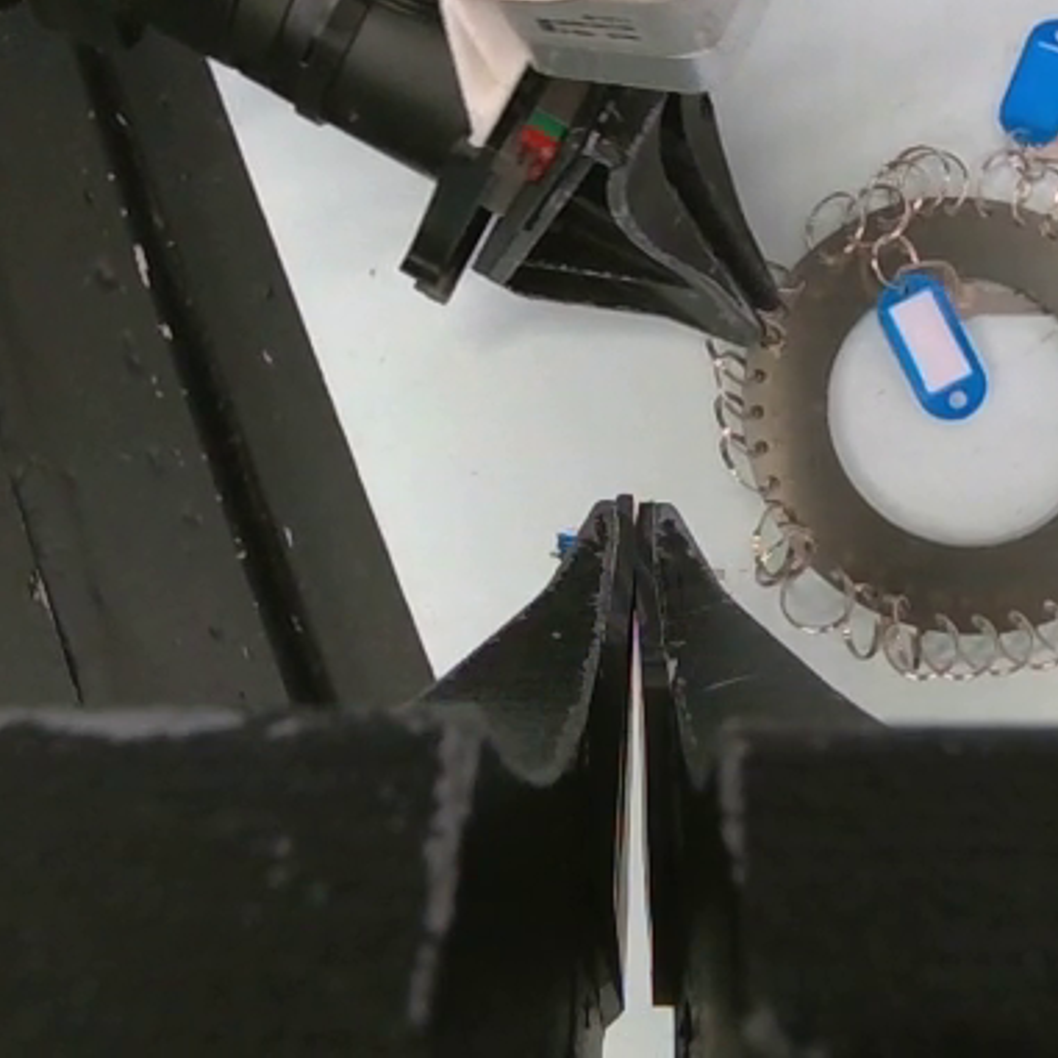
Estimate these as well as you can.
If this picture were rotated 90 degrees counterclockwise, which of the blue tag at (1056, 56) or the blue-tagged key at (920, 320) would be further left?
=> The blue tag.
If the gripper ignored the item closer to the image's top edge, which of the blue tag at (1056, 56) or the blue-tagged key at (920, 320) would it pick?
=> The blue-tagged key.
